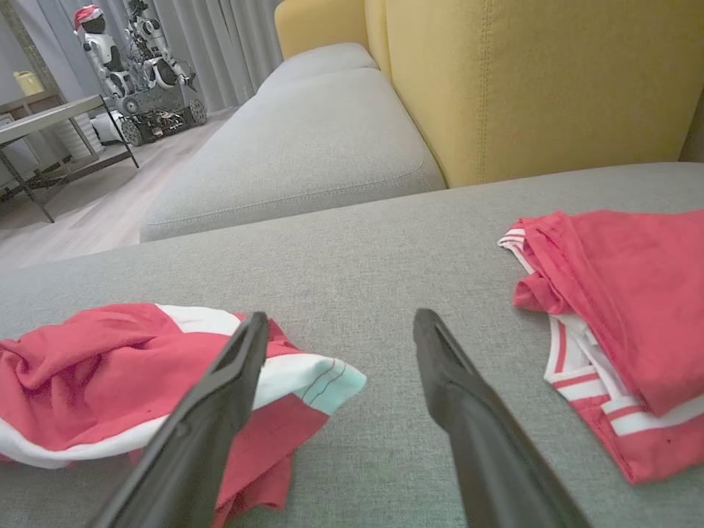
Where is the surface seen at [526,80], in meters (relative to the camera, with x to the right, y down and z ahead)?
(0.211, -0.222, 0.460)

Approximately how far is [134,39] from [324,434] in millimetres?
3707

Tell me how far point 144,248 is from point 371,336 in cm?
36.2

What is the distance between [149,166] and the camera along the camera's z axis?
232.7 centimetres

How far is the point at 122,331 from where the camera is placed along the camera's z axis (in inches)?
7.60

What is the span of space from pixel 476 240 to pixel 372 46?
6.556ft

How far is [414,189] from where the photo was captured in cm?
60.3

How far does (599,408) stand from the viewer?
17.4cm

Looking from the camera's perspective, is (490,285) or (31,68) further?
(31,68)

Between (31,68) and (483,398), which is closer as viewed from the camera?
(483,398)

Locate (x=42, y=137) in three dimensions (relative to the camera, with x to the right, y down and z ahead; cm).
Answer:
(-239.9, -98.7, 270.9)

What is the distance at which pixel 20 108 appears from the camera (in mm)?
2308

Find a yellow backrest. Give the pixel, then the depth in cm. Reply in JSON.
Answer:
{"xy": [548, 81], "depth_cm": 45.9}

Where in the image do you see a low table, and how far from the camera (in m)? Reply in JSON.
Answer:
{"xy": [35, 121], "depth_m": 1.729}

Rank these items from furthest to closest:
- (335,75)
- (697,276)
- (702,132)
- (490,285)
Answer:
(335,75) > (702,132) > (490,285) > (697,276)

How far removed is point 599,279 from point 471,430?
180mm

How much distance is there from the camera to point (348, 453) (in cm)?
18.3

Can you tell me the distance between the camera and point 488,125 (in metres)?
0.504

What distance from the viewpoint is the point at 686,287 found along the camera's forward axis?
0.189m
